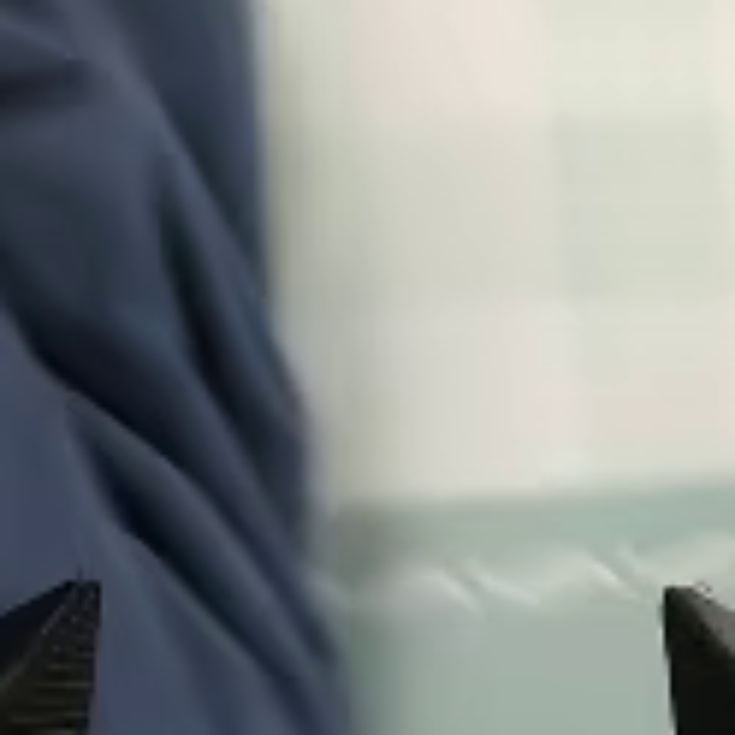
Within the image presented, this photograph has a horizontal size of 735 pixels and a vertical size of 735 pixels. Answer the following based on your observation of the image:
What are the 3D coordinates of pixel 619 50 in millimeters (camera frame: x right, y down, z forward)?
(56, -71, 318)

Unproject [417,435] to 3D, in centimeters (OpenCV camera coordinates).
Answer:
(1.1, 1.5, 31.6)

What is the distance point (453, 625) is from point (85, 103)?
138 millimetres

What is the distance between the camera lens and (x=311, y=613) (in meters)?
0.31

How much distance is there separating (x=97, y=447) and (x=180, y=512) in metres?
0.02

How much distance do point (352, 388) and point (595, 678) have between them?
85 mm

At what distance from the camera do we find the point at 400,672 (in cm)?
31.5

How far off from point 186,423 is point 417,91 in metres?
0.09

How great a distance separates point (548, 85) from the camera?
12.50 inches

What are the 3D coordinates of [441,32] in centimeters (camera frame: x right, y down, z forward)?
(1.6, -7.4, 31.6)

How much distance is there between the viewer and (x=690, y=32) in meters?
0.32

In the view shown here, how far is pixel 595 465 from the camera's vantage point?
31.8 centimetres

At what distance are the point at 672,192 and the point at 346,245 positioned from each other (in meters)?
0.07

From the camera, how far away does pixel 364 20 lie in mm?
315

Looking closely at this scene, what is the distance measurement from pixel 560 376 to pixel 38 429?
0.11 meters

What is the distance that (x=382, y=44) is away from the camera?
315 mm

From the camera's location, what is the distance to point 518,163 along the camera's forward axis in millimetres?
317

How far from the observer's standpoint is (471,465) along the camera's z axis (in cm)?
31.7
